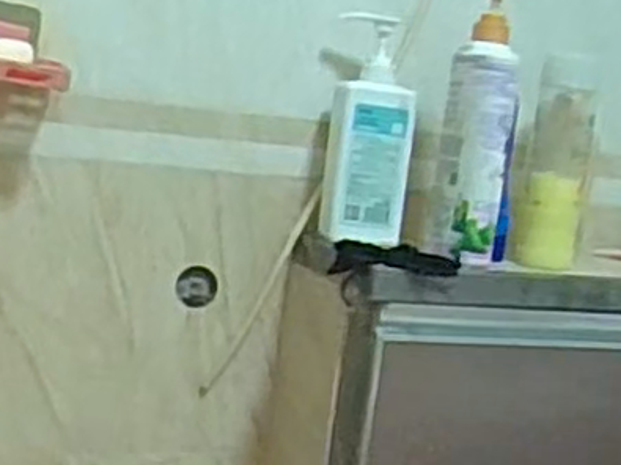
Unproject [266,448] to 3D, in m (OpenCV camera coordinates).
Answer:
(-0.047, 0.230, 1.141)

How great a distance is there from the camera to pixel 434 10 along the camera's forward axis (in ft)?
3.684

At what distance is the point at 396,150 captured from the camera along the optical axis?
1056 mm

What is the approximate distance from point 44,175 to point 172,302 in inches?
7.00

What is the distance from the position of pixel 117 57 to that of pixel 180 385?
13.06 inches

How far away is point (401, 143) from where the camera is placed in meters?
1.055

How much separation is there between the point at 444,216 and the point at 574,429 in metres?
0.575

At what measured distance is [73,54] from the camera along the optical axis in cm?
100.6

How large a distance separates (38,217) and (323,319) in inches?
12.00

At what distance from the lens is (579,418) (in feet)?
4.737

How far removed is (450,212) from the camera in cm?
100.6

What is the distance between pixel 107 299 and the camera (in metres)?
1.064

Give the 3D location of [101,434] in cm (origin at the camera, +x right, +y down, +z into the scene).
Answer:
(-21.0, 20.3, 108.1)

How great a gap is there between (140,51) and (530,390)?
845 mm

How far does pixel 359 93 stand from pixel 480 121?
12.8cm

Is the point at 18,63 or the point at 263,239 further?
the point at 263,239

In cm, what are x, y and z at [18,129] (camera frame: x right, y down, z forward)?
(-26.6, -9.3, 99.6)

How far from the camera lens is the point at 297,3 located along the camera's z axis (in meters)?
1.079

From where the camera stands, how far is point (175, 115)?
104.9 centimetres

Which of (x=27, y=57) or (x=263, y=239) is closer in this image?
(x=27, y=57)
